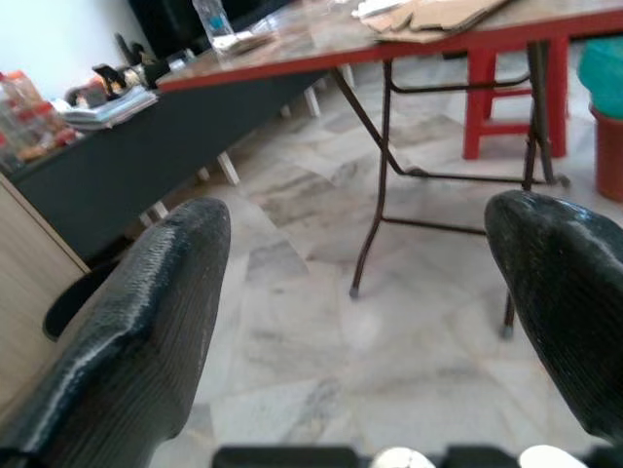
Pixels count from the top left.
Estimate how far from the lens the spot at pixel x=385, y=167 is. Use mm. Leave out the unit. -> 1159
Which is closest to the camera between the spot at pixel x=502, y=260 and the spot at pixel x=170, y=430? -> spot at pixel x=170, y=430
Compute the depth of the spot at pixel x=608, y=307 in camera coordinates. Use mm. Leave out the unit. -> 61
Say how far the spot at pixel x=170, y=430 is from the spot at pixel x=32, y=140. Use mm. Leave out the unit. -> 1576
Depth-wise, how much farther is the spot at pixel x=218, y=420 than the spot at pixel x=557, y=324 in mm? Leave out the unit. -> 919
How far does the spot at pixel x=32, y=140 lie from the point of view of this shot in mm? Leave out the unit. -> 1324
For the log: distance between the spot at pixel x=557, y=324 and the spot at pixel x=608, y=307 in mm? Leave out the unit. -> 14
